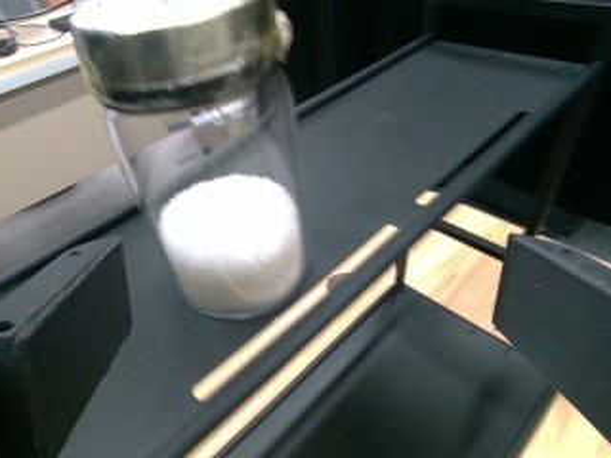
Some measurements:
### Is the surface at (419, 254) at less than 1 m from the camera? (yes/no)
yes

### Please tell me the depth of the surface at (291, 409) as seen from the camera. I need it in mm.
Roughly 420 mm.

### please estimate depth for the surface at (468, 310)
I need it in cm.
Looks like 50.3 cm.

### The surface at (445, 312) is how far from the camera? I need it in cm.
Estimated at 49.7 cm.

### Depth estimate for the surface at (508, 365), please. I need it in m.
That's 0.444 m.

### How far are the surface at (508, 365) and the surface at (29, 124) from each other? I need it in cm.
Best guess: 182.7 cm.

